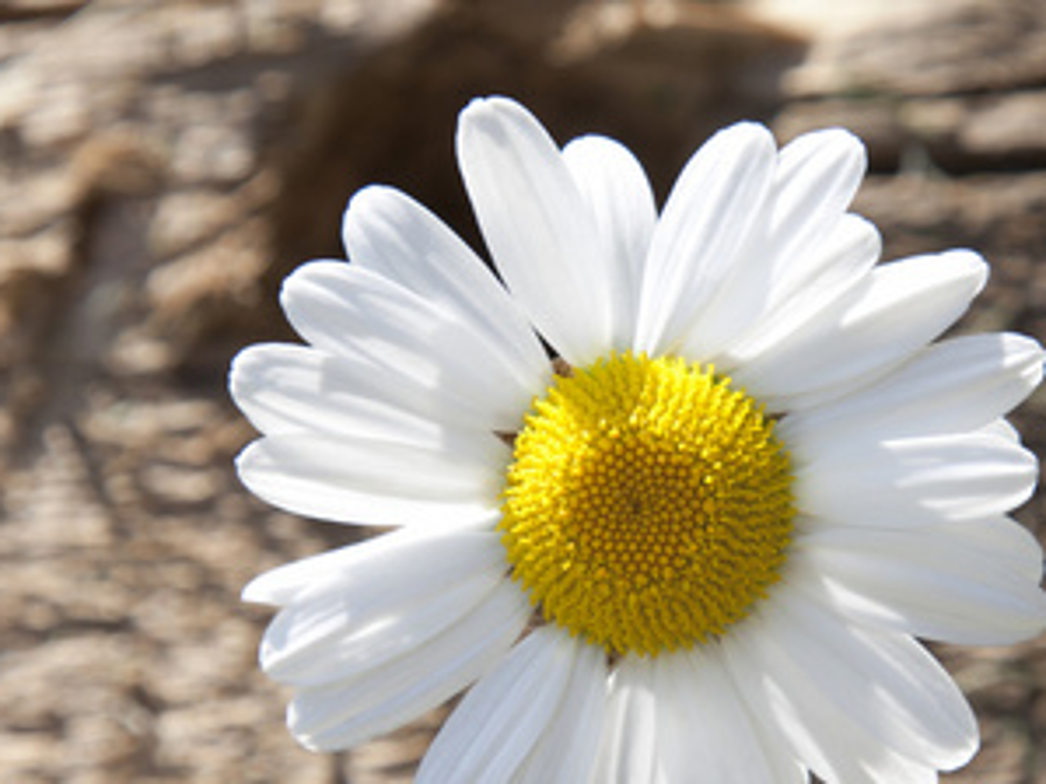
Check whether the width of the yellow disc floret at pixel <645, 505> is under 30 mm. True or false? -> True.
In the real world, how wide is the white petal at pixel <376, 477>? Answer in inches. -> 0.2
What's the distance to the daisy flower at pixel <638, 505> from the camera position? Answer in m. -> 0.152
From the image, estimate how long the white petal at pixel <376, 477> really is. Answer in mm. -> 16
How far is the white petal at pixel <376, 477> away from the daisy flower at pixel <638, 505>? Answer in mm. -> 16
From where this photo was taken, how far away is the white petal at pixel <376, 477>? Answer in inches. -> 6.1
